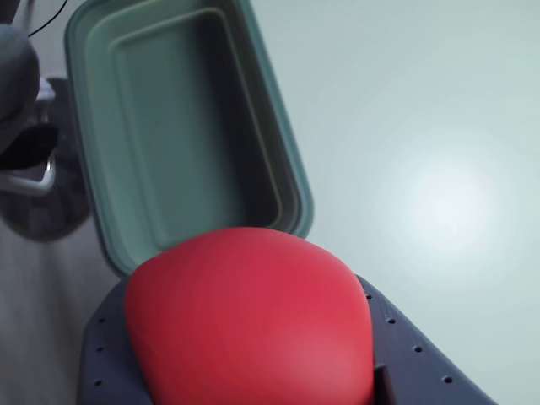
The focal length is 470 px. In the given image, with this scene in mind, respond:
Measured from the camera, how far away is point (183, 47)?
293mm

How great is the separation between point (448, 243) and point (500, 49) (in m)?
0.17

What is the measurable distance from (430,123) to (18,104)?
0.50 meters

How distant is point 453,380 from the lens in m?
0.08

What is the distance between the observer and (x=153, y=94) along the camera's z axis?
29.5 centimetres

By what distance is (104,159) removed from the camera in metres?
0.26

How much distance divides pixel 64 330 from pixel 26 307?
0.17m

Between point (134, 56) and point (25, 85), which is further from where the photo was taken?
point (25, 85)

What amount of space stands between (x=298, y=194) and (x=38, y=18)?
1.35 metres

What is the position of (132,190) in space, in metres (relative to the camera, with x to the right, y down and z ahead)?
(-0.110, -0.006, 0.279)

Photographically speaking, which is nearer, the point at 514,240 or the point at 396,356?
the point at 396,356

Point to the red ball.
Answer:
(254, 321)

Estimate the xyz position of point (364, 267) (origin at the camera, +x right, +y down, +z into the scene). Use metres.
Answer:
(0.041, 0.045, 0.305)

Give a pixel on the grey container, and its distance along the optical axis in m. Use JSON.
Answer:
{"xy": [94, 169], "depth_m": 0.245}

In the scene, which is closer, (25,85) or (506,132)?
(506,132)

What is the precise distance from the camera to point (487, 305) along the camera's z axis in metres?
0.30

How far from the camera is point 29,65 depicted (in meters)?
0.48

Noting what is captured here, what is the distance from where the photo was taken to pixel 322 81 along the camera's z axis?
0.32 meters

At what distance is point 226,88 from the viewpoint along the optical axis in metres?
0.30
